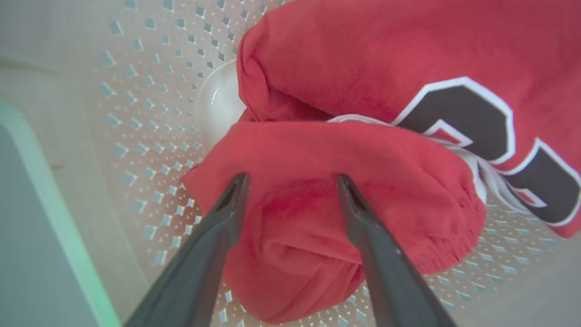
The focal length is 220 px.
### The spot at pixel 471,35 — depth?
The picture puts the spot at pixel 471,35 at a depth of 8.6 cm.

### From where this photo was taken, how far away is the spot at pixel 482,21?
In this image, the depth of the spot at pixel 482,21 is roughly 8.4 cm.

### Could you tell me how far apart the spot at pixel 471,35 and the spot at pixel 482,21 really are?
The straight-line distance between the spot at pixel 471,35 and the spot at pixel 482,21 is 0.6 cm.

### More than 5 cm between the camera and the spot at pixel 469,17? Answer yes or no.
Yes

### How far away does the spot at pixel 513,250 sit from the point where this was shot?
The spot at pixel 513,250 is at a depth of 14.5 cm.

### Judging by depth only, is the spot at pixel 241,168 nearer to the viewer than the spot at pixel 448,279? Answer yes or no.
Yes

### What depth would a depth sensor at the camera report for the spot at pixel 500,66?
The z-distance from the camera to the spot at pixel 500,66 is 8.4 cm.

